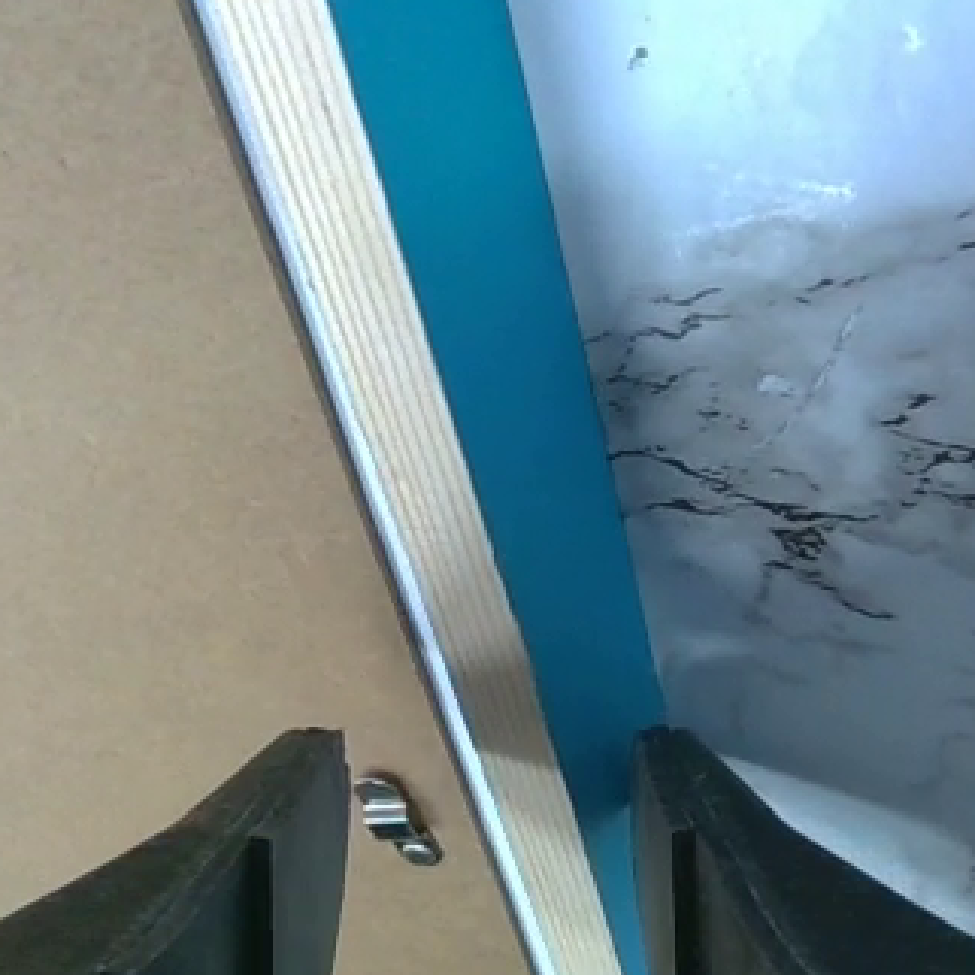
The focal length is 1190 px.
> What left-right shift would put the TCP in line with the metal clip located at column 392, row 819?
Left: 0.016 metres
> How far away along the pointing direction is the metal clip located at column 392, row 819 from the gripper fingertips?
0.008 metres
